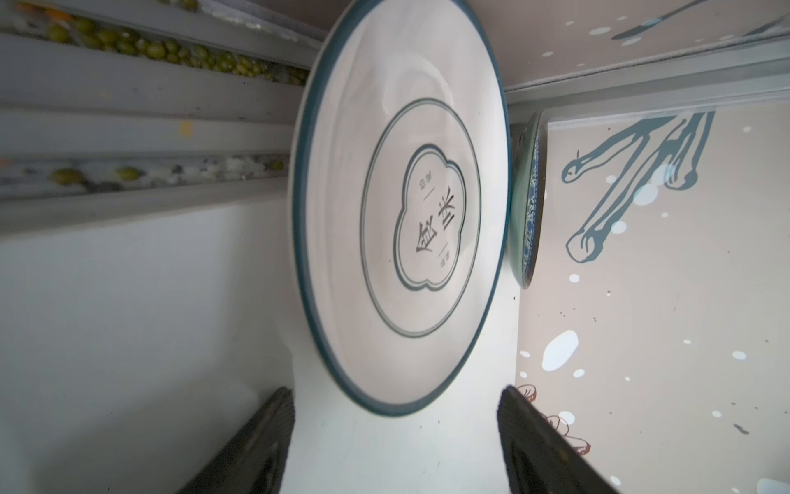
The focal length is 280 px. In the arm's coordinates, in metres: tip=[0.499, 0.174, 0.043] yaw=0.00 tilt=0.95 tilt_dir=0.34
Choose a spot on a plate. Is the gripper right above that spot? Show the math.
Plate: pixel (399, 187)
Where the gripper would land: (366, 387)
Gap right in the picture: about 0.039 m
Gap up in the picture: about 0.066 m
Picture right, in the arm's axes = (cos(yaw), sin(yaw)) = (cos(0.00), sin(0.00)) = (1.000, 0.000)
Picture up, in the arm's axes = (-sin(yaw), cos(yaw)) = (0.000, 1.000)
Move = gap right * picture right + gap up * picture up = 0.039 * (1.000, 0.000) + 0.066 * (0.000, 1.000) = (0.039, 0.066) m
New position = tip + move = (0.499, 0.174) + (0.039, 0.066) = (0.538, 0.240) m
Length of the move = sqrt(0.039^2 + 0.066^2) = 0.077 m
Lined up (within 0.02 m)? 0.077 >= 0.02, so no
